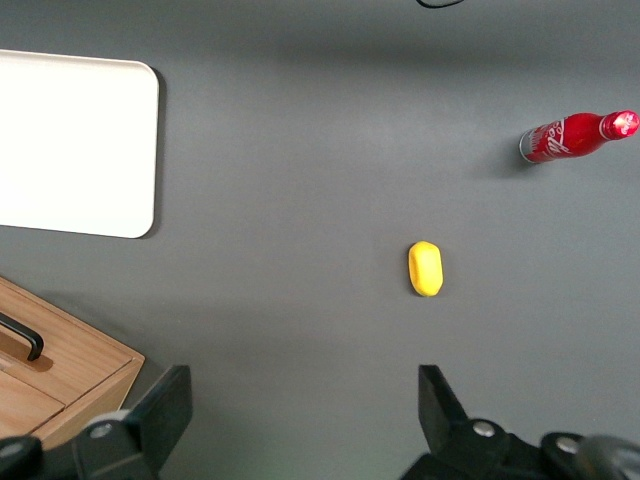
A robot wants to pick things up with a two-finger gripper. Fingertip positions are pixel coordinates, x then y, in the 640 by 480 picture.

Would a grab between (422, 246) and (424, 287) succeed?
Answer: No

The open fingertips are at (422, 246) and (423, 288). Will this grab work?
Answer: No

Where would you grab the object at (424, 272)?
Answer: [[402, 268], [444, 266]]

